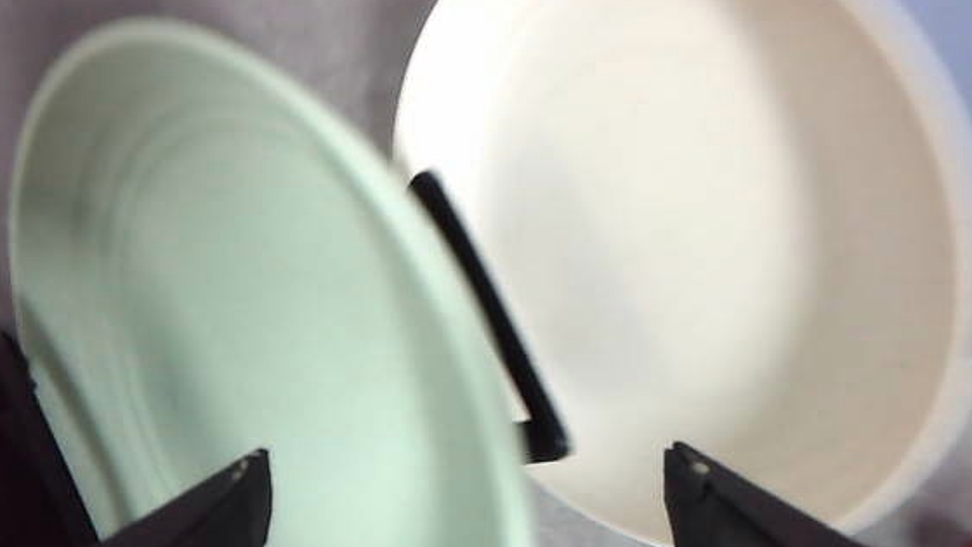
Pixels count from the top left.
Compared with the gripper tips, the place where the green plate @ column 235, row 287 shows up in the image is higher.
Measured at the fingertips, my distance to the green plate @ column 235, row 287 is 0.111 m.
